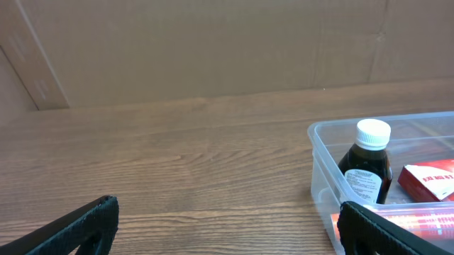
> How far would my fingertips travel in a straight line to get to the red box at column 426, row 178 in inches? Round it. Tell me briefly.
It's 12 inches.
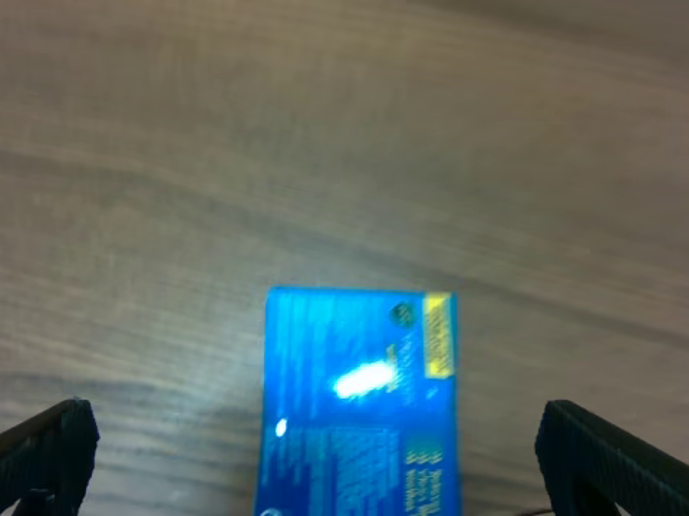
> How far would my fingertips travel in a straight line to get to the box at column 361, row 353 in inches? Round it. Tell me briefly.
It's 4 inches.
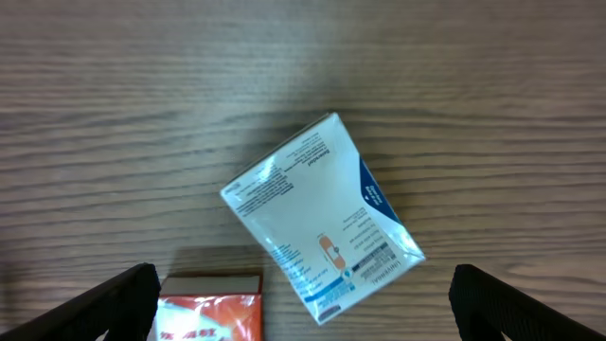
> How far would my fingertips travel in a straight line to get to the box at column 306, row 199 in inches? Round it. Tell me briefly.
It's 3 inches.
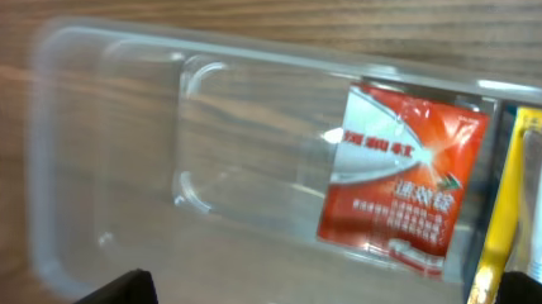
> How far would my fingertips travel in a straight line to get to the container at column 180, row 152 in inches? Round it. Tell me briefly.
It's 8 inches.
